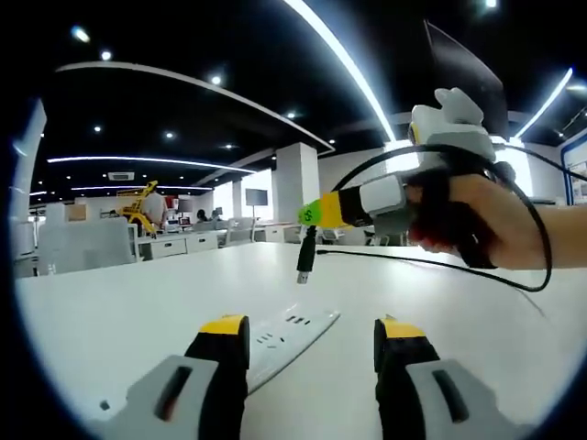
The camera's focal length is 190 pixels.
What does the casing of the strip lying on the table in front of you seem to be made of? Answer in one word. Plastic
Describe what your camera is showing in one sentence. In a bright office with a dark ceiling, a gripper held by a hand or arm at the right holds a black cable with a USB plug above a white table, where a white power strip lies between my own gripper's fingers.
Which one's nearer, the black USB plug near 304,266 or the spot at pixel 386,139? black USB plug near 304,266
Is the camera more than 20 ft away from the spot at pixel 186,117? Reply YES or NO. NO.
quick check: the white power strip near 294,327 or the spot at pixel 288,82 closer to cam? white power strip near 294,327
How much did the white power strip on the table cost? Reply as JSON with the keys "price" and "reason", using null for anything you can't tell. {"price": null, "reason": "The photo doesn't show what it cost."}
